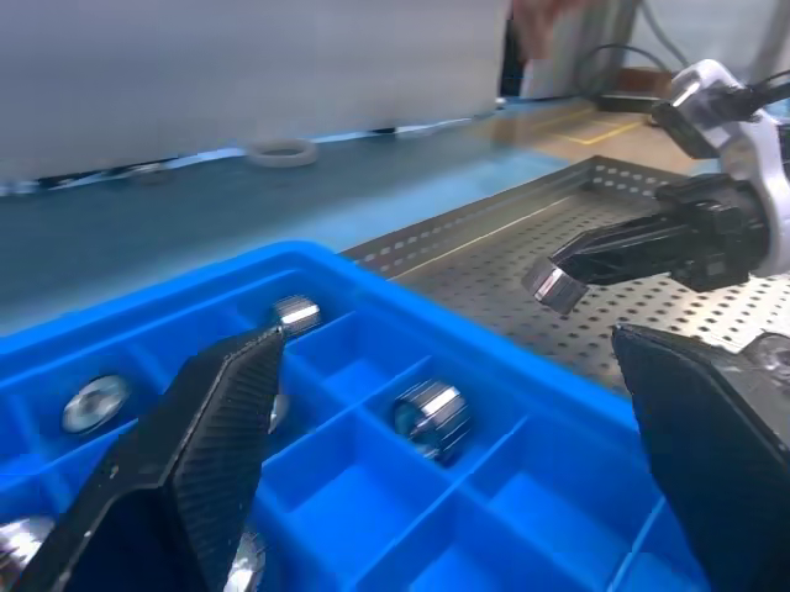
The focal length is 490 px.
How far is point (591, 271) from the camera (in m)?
0.28
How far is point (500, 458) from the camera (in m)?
0.20
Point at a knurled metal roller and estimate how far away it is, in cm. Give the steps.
Location: (432, 416)
Endpoints: (406, 392), (462, 442)
Size in the image = sqrt((462 - 406)**2 + (442 - 392)**2) = 75 px
Actual size ~ 3.4 cm
Distance = focal length * actual size / size in the image = 490 * 3.4 / 75 = 22.2 cm
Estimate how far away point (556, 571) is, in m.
0.15
